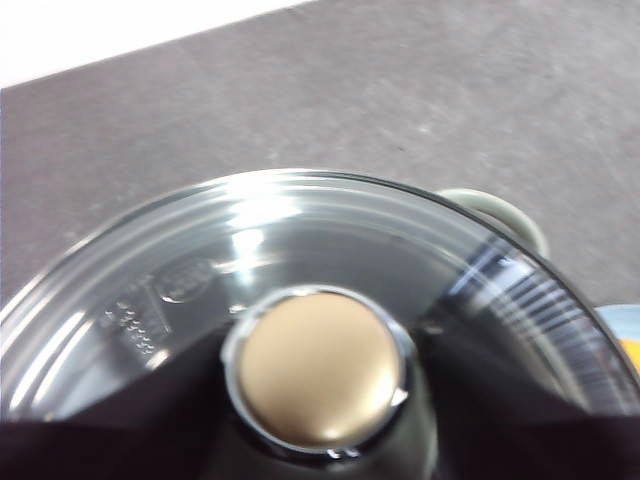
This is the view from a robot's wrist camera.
**Can you tell if the spot at 233,44 is more than 400 millimeters away from the camera? Yes or no?**
yes

**Can you tell if the spot at 137,302 is more than 100 millimeters away from the camera? Yes or no?**
yes

**Can you tell if the spot at 504,189 is more than 710 millimeters away from the camera? Yes or no?**
no

**Can you tell if the spot at 259,199 is more than 400 millimeters away from the camera? Yes or no?**
no

**Can you tell if the spot at 128,303 is more than 100 millimeters away from the camera? Yes or no?**
yes

**Can you tell if the spot at 469,205 is more than 370 millimeters away from the camera? Yes or no?**
no

**Find the depth of the spot at 235,195. Give it in millimetres.**
around 222 millimeters

